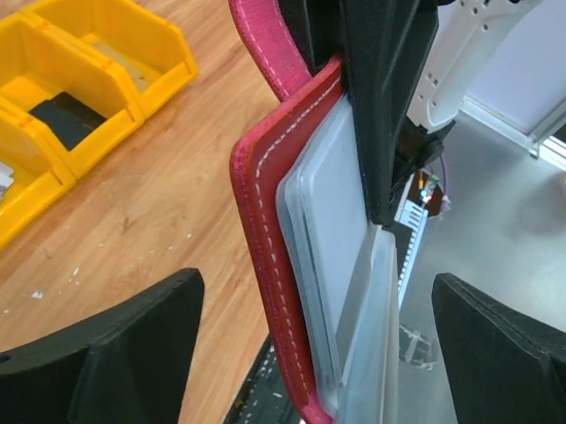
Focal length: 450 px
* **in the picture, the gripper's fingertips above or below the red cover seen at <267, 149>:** below
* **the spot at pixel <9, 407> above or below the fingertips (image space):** below
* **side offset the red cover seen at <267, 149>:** 0.7 cm to the left
